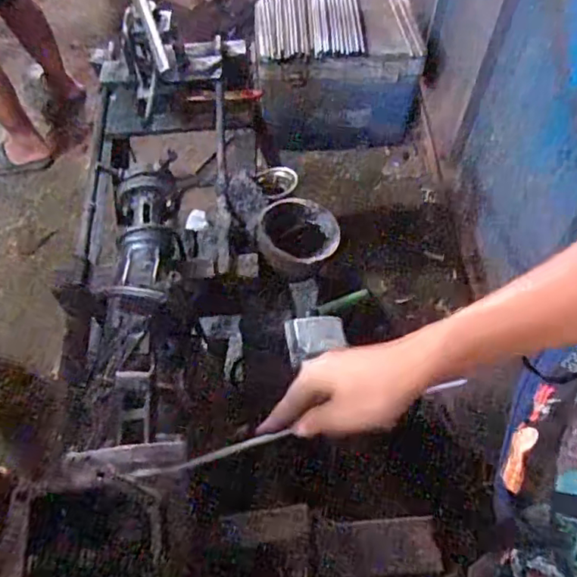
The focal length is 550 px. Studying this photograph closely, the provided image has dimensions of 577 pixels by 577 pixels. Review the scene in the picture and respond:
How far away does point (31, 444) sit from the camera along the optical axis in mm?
1505

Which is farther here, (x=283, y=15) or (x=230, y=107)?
(x=283, y=15)

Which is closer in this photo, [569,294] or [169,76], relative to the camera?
[569,294]

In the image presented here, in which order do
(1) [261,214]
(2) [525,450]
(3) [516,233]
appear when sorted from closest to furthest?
(2) [525,450] → (1) [261,214] → (3) [516,233]

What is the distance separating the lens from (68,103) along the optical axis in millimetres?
1928

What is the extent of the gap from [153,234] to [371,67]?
1.115m

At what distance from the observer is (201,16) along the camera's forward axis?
2.361m

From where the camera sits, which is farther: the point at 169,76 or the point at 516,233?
the point at 516,233

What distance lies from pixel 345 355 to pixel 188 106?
2.419 feet

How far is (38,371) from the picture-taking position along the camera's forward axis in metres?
1.614

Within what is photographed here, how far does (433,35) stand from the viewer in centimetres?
160.8

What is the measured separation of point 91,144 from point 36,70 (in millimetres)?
295

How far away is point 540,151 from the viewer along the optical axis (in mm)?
1135

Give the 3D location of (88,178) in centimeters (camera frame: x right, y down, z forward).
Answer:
(-73.2, -40.5, 199.9)

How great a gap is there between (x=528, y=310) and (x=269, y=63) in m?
1.358

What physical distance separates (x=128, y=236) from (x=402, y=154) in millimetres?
1366

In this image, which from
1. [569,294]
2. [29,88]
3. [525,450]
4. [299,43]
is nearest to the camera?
[569,294]

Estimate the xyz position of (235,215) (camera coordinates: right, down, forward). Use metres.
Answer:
(-0.080, -0.111, 0.820)

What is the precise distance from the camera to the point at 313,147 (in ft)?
6.188

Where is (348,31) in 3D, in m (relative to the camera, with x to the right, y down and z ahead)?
(0.174, -0.741, 1.524)

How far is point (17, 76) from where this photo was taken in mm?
1852

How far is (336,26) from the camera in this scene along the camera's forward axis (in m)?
1.540

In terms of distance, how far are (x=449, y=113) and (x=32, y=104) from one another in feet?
4.738
